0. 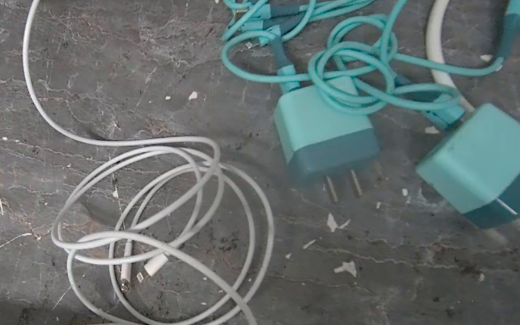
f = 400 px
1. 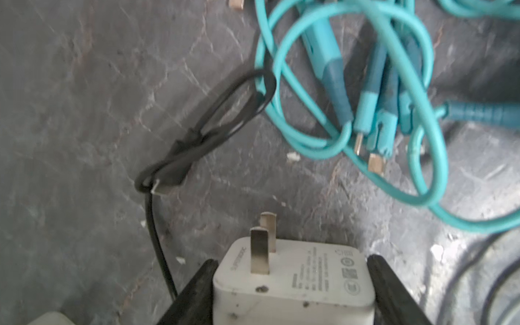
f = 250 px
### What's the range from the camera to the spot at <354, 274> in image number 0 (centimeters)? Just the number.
23.5

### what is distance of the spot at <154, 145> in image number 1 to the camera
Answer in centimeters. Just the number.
12.2

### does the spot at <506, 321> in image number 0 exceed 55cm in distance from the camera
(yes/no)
no

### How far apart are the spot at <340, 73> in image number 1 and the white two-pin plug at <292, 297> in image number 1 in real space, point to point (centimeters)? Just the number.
6.6

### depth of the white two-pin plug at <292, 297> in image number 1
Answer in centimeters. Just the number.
7.1

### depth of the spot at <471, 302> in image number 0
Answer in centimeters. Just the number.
23.7

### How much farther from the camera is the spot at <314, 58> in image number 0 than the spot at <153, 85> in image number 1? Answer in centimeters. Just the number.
12.9

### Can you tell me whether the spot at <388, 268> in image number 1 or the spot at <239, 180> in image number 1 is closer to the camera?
spot at <388, 268> in image number 1

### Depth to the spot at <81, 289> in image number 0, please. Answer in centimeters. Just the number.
21.0

